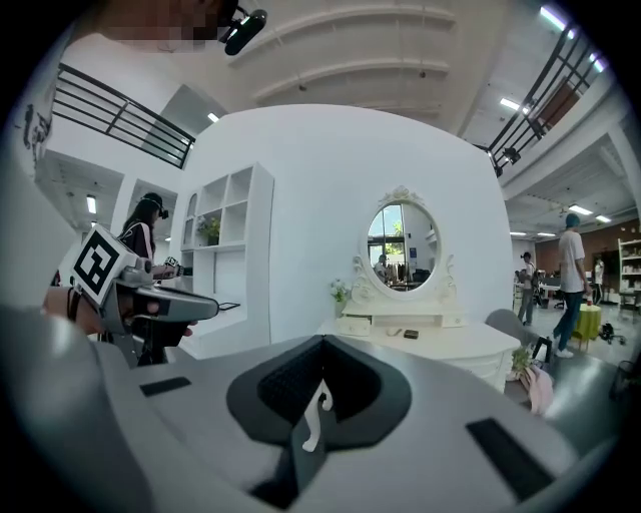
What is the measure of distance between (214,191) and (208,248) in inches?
23.99

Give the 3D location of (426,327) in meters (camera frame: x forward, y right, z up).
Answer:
(0.707, 0.575, -0.374)

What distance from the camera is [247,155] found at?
1.368m

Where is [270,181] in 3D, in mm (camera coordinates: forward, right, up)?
(1187, -447, 675)

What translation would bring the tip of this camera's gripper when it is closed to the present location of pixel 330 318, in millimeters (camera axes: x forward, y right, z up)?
(906, 58, -351)

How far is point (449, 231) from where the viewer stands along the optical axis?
783mm

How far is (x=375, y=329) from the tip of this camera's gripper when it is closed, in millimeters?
785

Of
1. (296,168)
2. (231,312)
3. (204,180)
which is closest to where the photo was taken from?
(231,312)

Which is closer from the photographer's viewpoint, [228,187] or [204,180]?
[228,187]

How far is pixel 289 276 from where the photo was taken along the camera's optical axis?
1.131 metres

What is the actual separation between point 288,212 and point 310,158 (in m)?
0.506

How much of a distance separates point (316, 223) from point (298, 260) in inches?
11.70

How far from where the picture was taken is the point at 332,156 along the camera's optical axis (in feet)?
3.539

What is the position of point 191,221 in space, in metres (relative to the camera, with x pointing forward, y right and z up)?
(1.218, -1.311, 0.381)

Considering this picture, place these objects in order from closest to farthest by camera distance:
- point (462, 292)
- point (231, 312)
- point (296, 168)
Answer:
1. point (462, 292)
2. point (231, 312)
3. point (296, 168)

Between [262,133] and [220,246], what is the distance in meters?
1.346

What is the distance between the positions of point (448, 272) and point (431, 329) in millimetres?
360

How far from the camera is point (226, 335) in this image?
2.485ft

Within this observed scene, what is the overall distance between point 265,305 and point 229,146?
198.7 centimetres

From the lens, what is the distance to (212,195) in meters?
1.299

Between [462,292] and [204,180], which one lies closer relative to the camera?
[462,292]

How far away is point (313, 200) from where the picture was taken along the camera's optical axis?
1103mm

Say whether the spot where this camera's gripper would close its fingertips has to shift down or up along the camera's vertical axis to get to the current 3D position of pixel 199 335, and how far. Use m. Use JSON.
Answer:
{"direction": "down", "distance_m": 0.324}

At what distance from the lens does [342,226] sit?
1028mm

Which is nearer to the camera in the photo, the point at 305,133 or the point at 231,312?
the point at 231,312

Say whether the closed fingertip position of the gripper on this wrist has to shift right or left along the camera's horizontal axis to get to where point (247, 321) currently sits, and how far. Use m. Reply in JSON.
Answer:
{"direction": "left", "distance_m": 0.506}

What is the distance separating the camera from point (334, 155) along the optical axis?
1.075m
